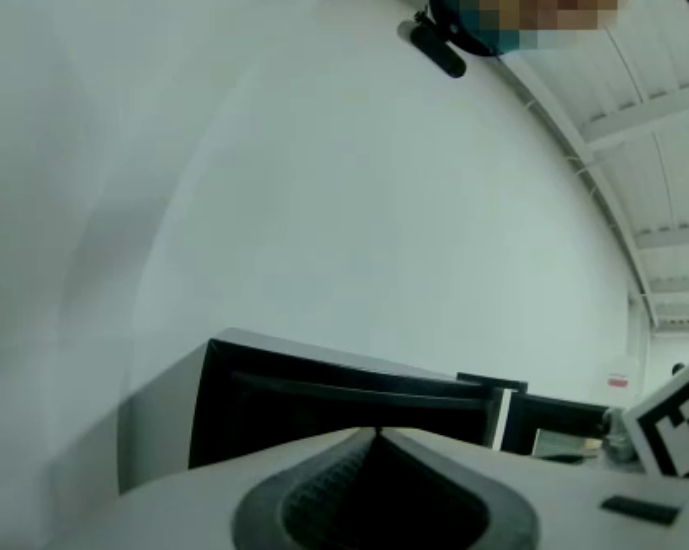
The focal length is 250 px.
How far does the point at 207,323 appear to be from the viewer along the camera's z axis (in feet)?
1.516

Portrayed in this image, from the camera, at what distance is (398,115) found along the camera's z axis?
719 millimetres

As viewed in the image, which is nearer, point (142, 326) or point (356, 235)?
point (142, 326)

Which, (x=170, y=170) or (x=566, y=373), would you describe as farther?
(x=566, y=373)

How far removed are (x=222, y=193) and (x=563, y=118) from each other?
213.5cm

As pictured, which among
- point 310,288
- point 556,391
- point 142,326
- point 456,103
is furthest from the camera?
point 556,391

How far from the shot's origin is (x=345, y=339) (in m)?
0.587

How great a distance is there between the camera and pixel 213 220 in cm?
48.2

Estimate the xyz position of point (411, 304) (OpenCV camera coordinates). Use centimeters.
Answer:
(18.8, 8.3, 68.1)

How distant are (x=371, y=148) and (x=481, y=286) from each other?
0.587 m

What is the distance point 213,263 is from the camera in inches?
18.72

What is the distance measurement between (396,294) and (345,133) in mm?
455

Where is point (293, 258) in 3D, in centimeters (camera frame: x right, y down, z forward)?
(-11.1, -3.7, 55.0)

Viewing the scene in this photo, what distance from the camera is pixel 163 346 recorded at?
41.9 centimetres

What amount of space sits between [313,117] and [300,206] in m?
0.252

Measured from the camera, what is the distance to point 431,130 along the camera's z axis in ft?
2.540

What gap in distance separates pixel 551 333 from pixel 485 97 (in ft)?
4.029

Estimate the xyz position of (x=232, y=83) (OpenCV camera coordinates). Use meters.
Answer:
(-0.271, -0.454, 0.507)

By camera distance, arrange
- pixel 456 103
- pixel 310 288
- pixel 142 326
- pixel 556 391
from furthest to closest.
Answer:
1. pixel 556 391
2. pixel 456 103
3. pixel 310 288
4. pixel 142 326

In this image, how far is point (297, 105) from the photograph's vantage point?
0.578m

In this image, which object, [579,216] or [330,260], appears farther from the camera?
[579,216]

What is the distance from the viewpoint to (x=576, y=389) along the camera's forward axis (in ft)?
3.930

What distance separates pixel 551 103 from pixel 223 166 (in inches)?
78.79
